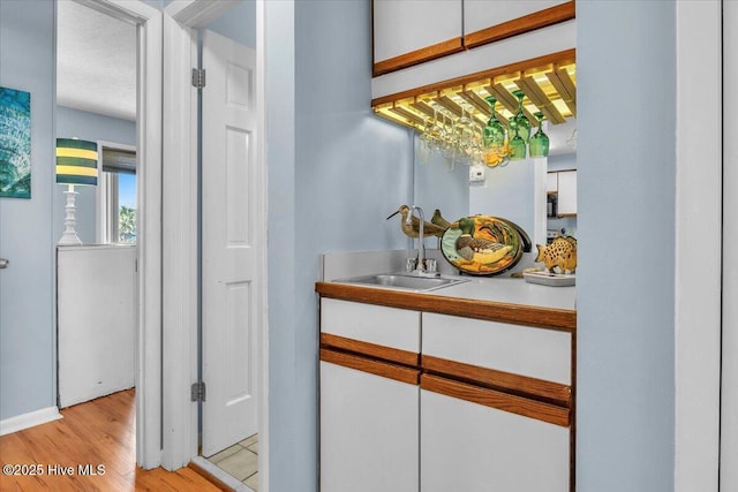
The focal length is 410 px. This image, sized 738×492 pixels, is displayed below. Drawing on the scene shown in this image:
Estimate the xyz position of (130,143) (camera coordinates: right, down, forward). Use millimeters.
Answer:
(-2939, -1267, 5117)

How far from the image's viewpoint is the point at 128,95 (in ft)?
13.7

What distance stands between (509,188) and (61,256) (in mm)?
2460

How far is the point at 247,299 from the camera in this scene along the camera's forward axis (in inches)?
82.5

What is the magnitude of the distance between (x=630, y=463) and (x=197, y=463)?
1754 millimetres

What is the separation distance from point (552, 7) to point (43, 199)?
2.58 m

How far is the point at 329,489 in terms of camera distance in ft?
4.58

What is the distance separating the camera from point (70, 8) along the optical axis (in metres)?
2.57

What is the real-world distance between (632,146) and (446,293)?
62 centimetres

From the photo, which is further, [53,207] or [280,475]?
[53,207]

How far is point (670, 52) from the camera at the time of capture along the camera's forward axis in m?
0.72

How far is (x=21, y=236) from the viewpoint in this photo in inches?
86.0

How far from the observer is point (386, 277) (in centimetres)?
168

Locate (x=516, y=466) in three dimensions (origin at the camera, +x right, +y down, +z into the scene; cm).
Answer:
(36, 53, 100)

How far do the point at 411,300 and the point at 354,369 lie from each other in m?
0.33

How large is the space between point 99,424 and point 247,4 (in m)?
2.39

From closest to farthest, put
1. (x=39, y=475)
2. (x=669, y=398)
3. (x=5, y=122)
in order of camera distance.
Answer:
1. (x=669, y=398)
2. (x=39, y=475)
3. (x=5, y=122)

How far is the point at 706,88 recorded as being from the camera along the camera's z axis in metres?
0.67

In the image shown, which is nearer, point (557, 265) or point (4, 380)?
point (557, 265)

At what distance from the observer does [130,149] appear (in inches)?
201

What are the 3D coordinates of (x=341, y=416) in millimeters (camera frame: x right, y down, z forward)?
(-89, 563, 1368)

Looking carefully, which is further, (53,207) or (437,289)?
(53,207)

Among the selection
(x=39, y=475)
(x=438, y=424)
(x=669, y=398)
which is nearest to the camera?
(x=669, y=398)
